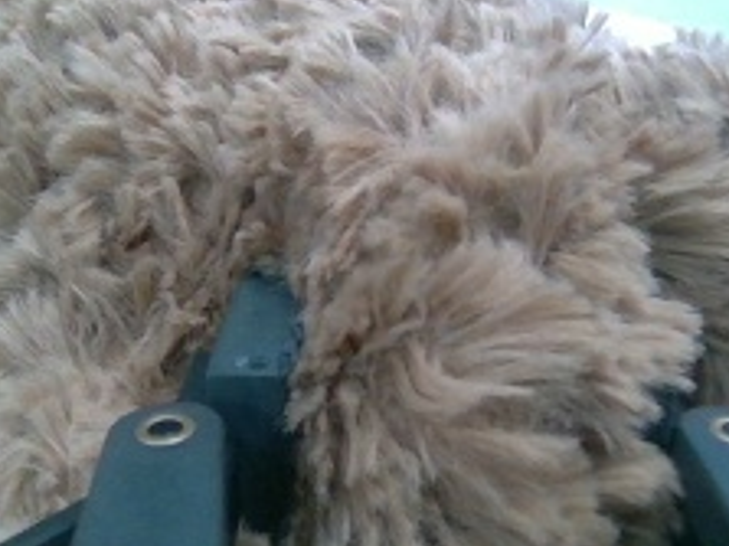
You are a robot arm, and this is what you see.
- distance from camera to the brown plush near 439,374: 72mm.
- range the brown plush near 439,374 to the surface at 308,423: 14mm.
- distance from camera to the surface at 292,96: 87mm.
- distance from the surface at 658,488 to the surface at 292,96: 59mm.
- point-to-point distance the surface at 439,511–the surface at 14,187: 71mm.
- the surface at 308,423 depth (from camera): 73mm.
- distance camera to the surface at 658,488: 70mm.
